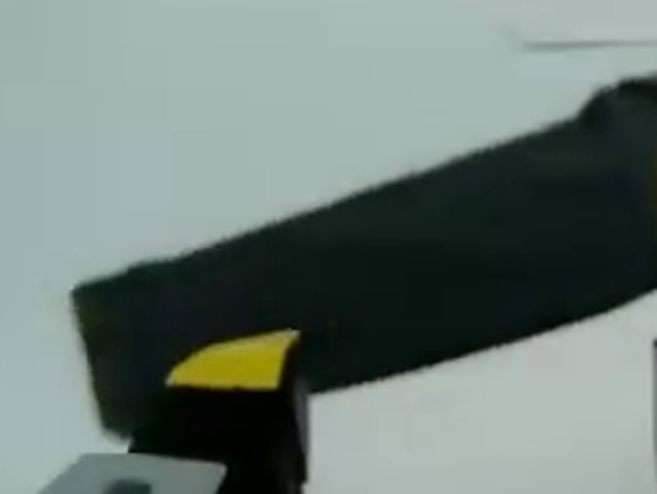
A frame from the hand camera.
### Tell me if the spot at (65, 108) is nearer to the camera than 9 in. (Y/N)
N

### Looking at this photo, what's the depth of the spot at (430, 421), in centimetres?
22.6 cm

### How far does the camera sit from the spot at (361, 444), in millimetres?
222 mm

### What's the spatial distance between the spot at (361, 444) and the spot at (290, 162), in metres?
0.178 m

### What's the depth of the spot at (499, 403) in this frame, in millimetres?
228 mm

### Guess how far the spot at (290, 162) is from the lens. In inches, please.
13.1 in

